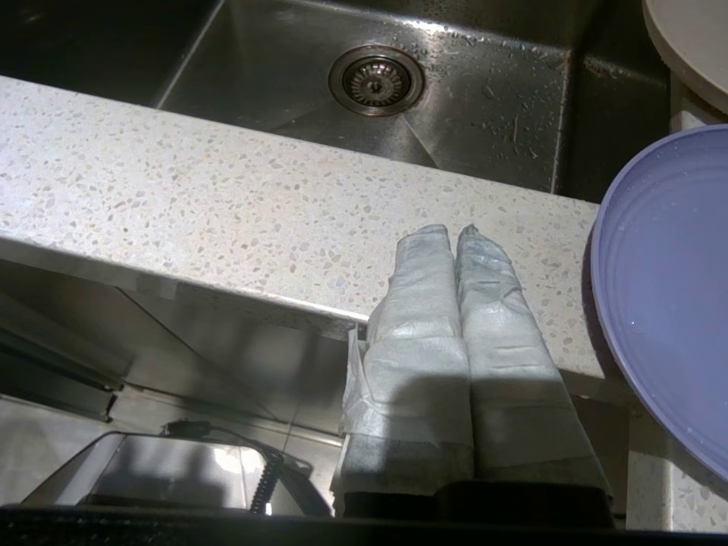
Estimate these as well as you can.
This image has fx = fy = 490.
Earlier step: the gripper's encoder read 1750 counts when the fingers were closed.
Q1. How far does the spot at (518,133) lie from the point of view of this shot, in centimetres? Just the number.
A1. 57.2

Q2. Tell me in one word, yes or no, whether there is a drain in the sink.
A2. Yes

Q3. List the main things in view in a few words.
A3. Sink, countertop, purple plate, wrapped gripper fingers

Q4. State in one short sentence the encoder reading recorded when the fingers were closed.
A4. The encoder read 1750 counts when the fingers were closed.

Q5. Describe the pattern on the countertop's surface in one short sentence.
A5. The pale surface is covered with small grey and tan speckles.

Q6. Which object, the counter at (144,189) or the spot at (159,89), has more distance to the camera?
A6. spot at (159,89)

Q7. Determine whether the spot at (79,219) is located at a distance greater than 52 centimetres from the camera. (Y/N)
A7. N

